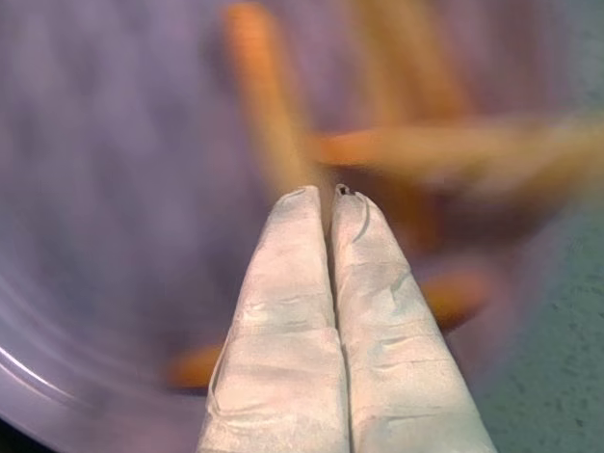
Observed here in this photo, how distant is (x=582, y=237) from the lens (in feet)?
0.64

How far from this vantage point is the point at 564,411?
221mm

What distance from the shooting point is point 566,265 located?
0.659 feet

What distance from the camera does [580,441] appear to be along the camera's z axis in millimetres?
222

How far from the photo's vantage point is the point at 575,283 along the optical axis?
20.2 centimetres

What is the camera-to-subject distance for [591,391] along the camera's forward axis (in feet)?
0.70

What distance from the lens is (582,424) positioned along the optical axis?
0.720 ft

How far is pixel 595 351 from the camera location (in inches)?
8.19
